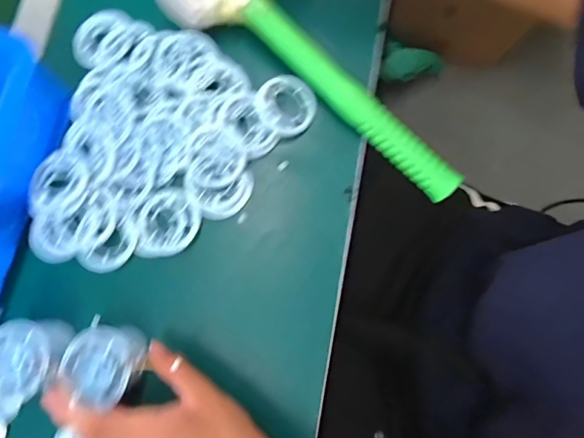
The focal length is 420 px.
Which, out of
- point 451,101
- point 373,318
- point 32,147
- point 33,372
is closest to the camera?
point 33,372

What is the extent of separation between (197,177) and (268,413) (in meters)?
0.218

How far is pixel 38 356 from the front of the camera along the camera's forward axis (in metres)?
0.322

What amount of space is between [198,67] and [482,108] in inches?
40.64

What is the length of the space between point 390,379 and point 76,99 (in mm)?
448

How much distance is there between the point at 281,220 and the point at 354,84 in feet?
0.489

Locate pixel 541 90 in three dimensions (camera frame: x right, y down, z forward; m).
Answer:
(0.628, -0.328, 1.106)

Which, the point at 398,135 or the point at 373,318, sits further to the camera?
the point at 373,318

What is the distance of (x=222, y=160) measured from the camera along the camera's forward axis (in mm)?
391

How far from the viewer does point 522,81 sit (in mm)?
1108

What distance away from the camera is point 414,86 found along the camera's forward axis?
3.888ft

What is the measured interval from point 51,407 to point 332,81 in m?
0.351

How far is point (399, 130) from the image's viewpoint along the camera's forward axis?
386mm

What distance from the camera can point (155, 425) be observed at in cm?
29.2

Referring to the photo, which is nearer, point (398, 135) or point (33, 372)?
point (33, 372)

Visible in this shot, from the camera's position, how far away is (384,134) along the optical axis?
1.253 ft

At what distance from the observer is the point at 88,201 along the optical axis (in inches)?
14.94

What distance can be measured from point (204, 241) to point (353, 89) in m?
0.208

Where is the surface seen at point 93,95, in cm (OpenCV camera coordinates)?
(-19.3, -12.0, 38.6)

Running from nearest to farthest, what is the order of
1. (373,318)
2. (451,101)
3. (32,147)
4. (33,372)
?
(33,372) → (32,147) → (373,318) → (451,101)

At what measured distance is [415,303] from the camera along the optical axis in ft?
1.657

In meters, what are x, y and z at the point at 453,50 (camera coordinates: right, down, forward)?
(0.415, -0.439, 1.104)

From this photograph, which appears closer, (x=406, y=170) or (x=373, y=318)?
(x=406, y=170)
